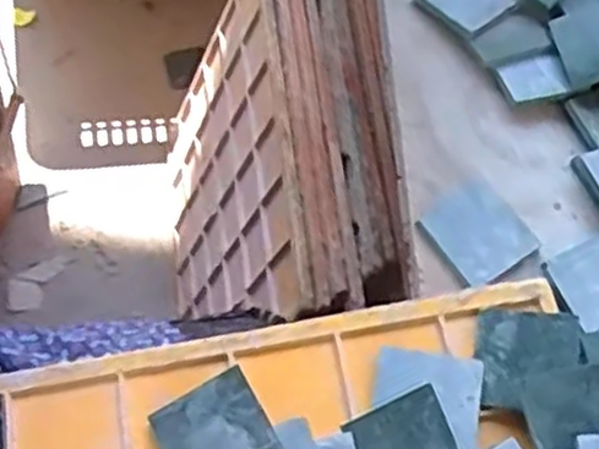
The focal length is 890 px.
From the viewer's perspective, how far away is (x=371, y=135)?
2.092ft

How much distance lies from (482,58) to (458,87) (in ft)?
0.082

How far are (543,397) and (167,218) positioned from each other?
621 millimetres

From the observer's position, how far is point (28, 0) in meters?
1.029

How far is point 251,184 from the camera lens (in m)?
0.737

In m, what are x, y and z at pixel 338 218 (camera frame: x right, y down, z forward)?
(0.028, -0.004, 0.624)

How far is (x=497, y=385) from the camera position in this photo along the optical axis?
0.429 metres

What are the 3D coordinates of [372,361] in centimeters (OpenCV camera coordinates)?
(3.7, 6.8, 44.4)

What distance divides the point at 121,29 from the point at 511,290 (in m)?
0.715

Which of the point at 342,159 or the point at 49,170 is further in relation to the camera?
the point at 49,170

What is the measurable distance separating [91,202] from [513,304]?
0.625 meters

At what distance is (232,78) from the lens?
31.42 inches

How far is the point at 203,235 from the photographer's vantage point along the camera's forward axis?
868mm

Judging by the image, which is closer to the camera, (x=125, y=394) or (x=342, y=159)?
(x=125, y=394)

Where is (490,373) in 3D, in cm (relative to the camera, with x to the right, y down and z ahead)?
(9.3, 7.2, 43.2)

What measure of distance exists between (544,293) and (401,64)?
157mm

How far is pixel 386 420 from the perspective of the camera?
0.409 meters

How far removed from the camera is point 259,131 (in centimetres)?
71.9

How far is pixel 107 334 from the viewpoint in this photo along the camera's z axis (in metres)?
0.482

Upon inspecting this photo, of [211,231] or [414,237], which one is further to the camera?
[211,231]

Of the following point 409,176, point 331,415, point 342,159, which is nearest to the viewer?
point 331,415

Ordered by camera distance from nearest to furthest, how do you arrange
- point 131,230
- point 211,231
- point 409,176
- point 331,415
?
point 331,415 < point 409,176 < point 211,231 < point 131,230

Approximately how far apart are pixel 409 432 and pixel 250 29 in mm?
424
